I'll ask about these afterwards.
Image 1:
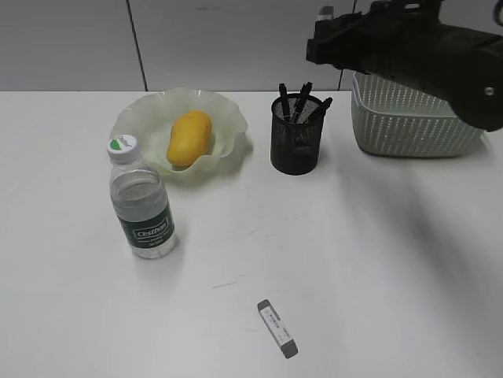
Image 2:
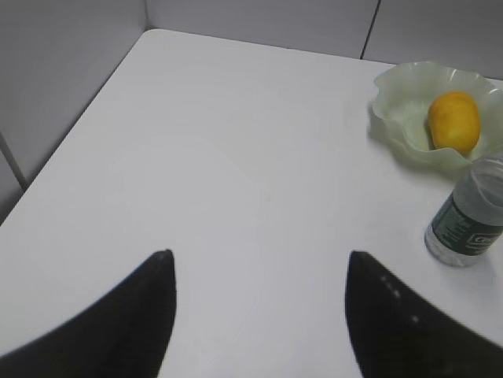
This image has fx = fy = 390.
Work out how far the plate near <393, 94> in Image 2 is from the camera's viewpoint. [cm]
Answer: 57.2 cm
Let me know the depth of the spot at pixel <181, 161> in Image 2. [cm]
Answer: 47.8 cm
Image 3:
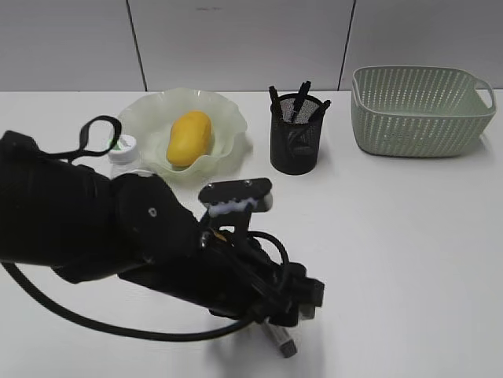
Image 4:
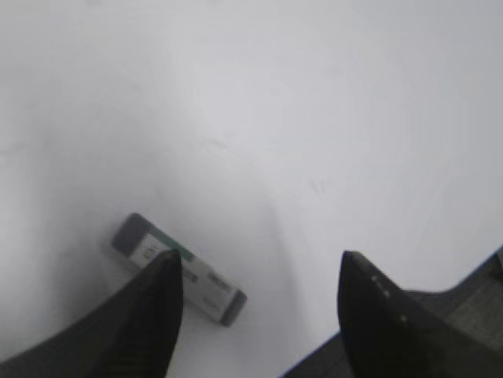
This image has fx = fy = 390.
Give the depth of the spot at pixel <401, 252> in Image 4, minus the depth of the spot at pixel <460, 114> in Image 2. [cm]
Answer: -29.2 cm
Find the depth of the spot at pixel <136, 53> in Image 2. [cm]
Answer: 63.8 cm
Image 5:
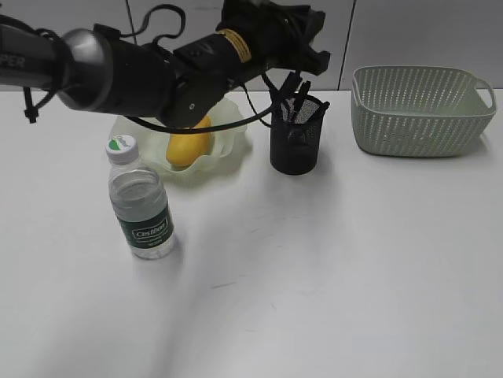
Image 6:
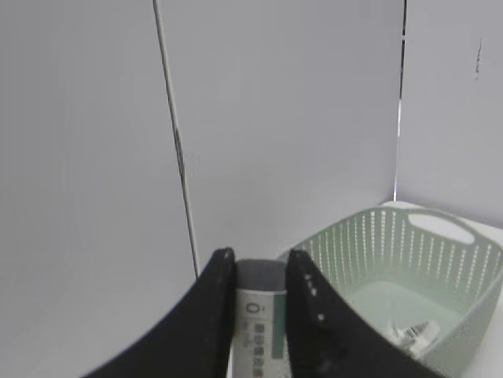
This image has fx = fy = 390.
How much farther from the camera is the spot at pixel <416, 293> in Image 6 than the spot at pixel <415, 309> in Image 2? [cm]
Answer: 34.1 cm
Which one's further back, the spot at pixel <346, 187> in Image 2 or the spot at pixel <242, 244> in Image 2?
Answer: The spot at pixel <346, 187> in Image 2
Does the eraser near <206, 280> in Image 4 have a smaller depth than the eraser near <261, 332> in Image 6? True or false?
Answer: False
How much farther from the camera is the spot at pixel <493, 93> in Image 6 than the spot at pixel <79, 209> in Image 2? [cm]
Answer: 8.3 cm
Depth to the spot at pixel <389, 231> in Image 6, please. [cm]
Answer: 43.9 cm
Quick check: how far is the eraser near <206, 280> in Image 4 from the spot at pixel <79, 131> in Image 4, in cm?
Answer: 7.5 cm
